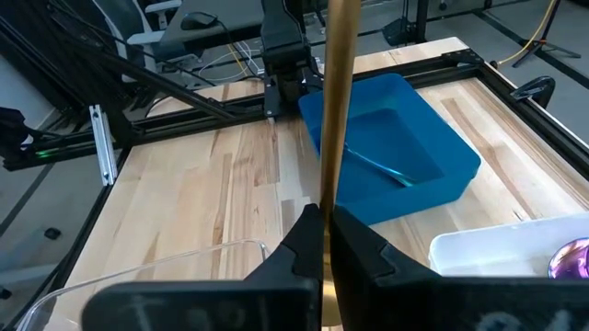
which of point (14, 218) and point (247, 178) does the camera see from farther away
It would be point (14, 218).
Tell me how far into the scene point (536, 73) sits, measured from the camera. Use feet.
It's about 6.4 feet away.
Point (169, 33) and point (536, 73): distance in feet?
Approximately 7.3 feet.
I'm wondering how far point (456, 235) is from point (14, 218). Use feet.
Around 7.8 feet, point to point.
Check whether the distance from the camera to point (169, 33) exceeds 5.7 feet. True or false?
false
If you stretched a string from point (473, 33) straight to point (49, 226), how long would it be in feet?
Straight line: 10.9 feet.
